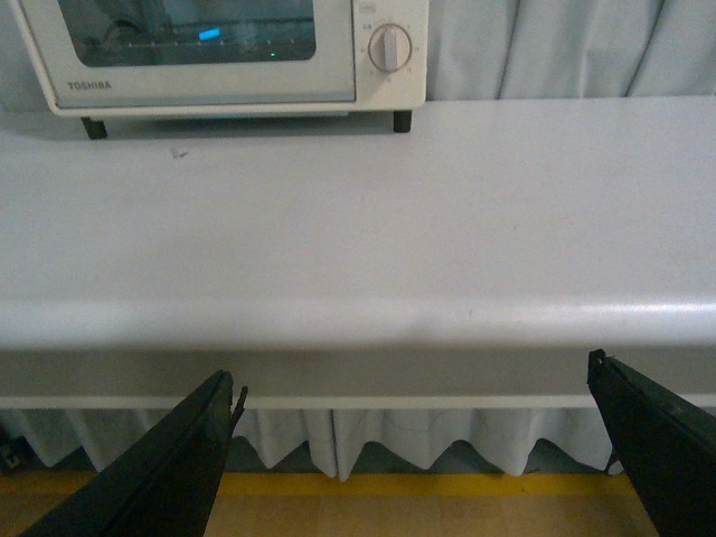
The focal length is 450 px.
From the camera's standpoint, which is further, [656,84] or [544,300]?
[656,84]

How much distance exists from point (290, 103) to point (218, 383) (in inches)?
15.49

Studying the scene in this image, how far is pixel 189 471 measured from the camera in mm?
79

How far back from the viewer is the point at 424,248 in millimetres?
281

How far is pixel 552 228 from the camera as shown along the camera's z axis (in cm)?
29.5

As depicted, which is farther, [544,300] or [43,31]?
[43,31]

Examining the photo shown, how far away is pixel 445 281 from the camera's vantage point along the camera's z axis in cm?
24.6

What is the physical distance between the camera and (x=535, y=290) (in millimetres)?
235

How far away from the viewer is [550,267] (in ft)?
0.83

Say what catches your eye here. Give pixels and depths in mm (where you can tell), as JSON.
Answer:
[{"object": "oven", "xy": [224, 56]}, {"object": "glass-windowed door", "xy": [190, 28]}, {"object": "pleated white curtain", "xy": [559, 45], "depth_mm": 507}]

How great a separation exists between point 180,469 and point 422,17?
0.43m

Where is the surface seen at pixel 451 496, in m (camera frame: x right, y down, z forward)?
(0.188, 0.450, 0.897)

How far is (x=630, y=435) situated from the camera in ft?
0.28

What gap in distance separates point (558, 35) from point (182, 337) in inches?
20.38

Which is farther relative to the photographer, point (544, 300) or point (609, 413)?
point (544, 300)

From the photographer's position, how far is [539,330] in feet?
0.74

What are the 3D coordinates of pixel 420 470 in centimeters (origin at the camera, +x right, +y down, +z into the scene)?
(12.8, 40.9, 92.4)

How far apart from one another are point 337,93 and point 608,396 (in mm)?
394
